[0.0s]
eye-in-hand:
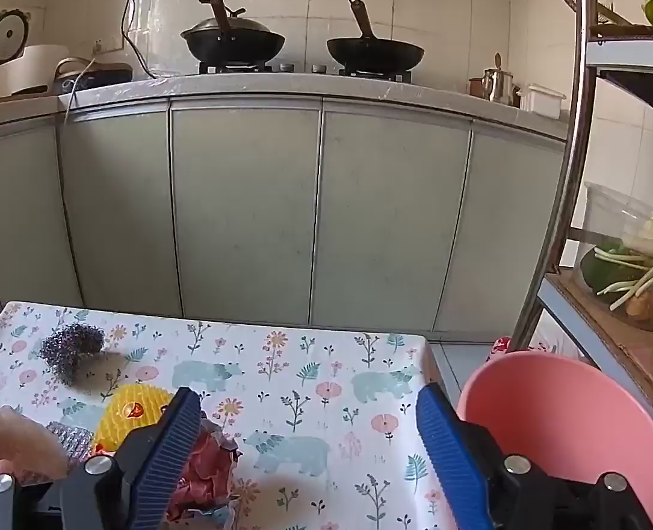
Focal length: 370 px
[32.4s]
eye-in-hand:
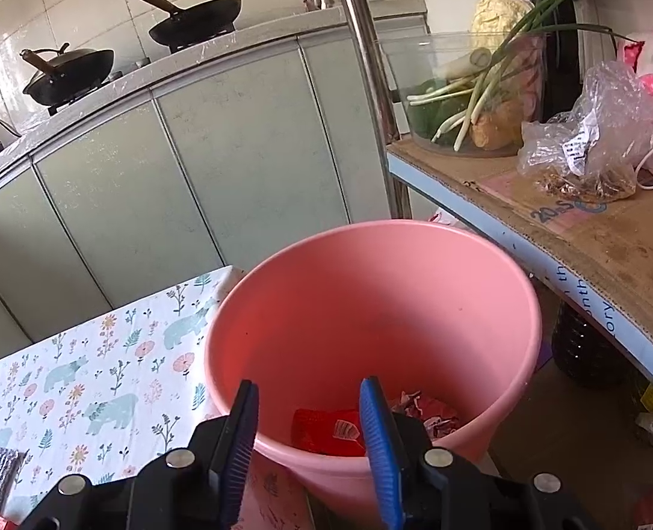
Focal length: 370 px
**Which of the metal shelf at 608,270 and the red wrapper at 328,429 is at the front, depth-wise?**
metal shelf

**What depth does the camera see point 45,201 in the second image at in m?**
0.818

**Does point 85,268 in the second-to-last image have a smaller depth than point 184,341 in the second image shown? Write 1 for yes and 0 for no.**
0

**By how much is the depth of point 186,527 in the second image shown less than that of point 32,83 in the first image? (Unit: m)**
0.785

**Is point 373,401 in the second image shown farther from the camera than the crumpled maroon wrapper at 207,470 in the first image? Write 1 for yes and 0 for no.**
0

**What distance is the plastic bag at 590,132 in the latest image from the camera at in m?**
0.221

